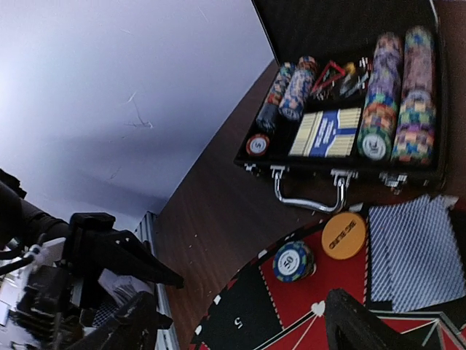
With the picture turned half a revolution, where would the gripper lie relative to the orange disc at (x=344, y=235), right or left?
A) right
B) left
A
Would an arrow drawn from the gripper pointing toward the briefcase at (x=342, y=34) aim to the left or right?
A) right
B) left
A
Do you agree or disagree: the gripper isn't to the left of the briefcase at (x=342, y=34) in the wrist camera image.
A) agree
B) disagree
B
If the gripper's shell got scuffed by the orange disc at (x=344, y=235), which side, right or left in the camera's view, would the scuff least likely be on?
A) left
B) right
A
